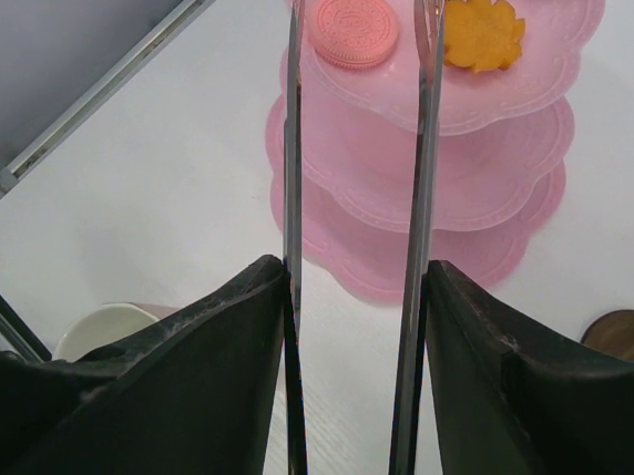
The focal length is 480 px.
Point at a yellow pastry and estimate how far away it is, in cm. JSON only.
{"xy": [484, 31], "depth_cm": 22.2}
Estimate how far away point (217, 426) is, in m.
0.08
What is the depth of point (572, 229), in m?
0.42
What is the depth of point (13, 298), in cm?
42.5
